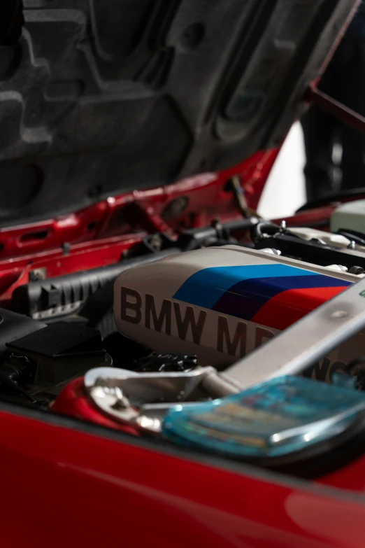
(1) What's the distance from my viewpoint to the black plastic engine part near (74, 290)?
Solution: Depth: 2.29 m.
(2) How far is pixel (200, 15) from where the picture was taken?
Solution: 2.48 m, roughly.
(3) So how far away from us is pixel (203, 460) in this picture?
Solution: Depth: 1.33 m.
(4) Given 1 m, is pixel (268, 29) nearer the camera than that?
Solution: no
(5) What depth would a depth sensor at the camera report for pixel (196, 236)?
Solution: I'd estimate 2.59 m.
